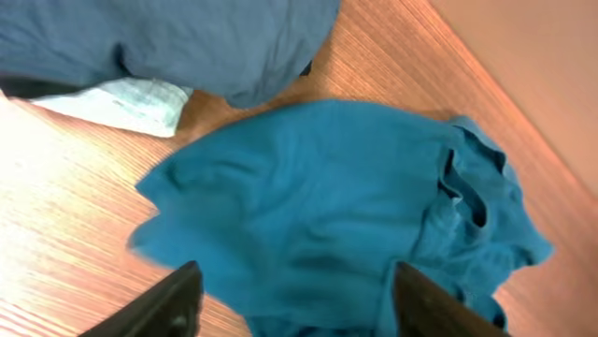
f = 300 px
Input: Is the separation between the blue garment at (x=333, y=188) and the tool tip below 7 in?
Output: no
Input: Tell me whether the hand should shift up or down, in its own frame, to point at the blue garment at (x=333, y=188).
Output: down
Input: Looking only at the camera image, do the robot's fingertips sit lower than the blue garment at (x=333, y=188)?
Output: yes
